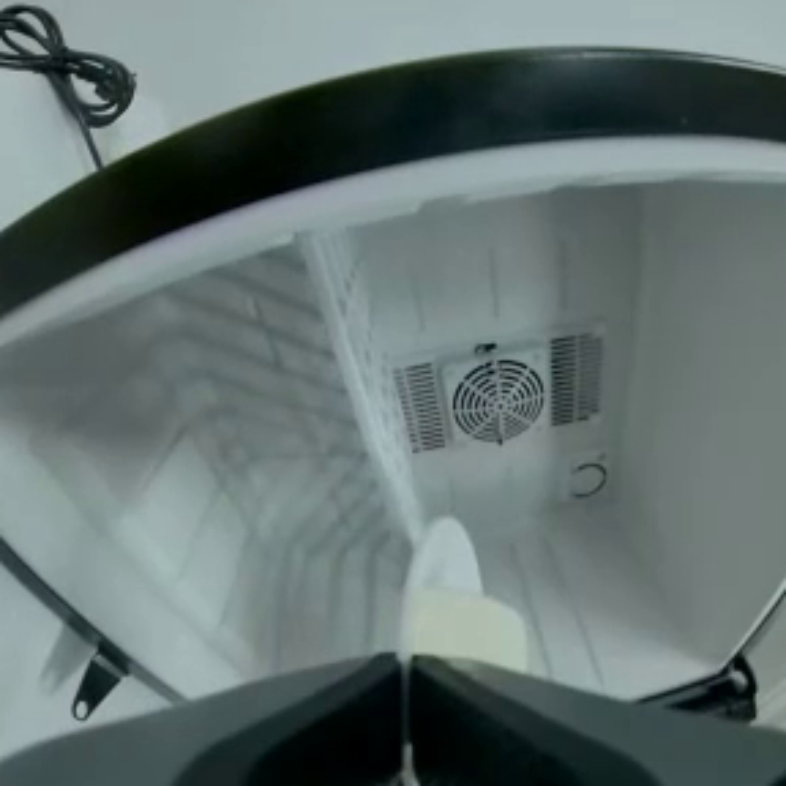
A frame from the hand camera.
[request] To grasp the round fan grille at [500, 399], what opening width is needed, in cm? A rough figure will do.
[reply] Maybe 8 centimetres.
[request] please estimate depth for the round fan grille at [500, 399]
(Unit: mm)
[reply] The depth is 340 millimetres.
